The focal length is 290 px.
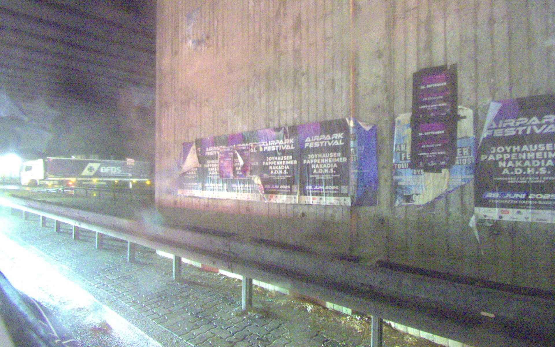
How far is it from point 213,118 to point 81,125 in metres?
19.4

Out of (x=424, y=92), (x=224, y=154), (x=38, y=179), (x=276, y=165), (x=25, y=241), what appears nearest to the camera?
(x=424, y=92)

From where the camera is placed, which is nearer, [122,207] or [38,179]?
[122,207]

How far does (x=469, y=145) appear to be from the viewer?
7.09 ft

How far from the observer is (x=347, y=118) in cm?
281

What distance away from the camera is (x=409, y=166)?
96.6 inches

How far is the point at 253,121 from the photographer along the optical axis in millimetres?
3588

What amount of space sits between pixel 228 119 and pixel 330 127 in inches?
61.1

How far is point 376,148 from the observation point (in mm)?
2686

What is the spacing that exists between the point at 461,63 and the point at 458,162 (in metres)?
0.74

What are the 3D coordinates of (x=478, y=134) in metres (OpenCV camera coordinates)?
(1.53, -0.27, 2.14)

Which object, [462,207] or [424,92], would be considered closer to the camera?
[462,207]

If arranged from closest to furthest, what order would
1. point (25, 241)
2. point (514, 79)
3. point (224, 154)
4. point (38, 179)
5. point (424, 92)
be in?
1. point (514, 79)
2. point (424, 92)
3. point (224, 154)
4. point (25, 241)
5. point (38, 179)

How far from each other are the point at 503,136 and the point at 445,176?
450mm

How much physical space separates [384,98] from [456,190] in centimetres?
96

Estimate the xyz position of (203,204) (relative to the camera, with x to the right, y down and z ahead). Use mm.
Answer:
(-1011, 454, 4172)

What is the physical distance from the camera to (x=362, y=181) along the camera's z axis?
2721 mm

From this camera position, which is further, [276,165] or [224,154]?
[224,154]

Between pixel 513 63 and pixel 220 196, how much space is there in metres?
3.26

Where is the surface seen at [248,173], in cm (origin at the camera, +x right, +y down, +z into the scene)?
(-31, 1, 361)

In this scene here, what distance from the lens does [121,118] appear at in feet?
56.8

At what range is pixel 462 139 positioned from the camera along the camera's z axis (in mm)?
2159

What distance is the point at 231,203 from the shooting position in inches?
149
